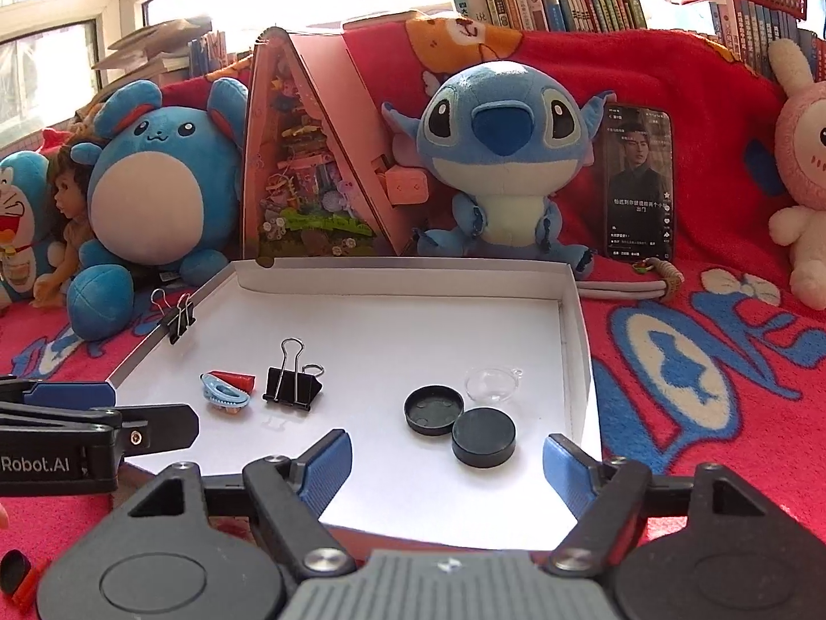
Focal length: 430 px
Query: Locate the phone first; is the blue hair clip on its left or right side in the image?
Result: left
Query: If the blue hair clip stays put, which way does the black round lid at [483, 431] go to reach it, right or left?
Result: left
Query: Is the black round lid over 3.1 inches wide? Write 1 for yes and 0 for no.
Result: 0
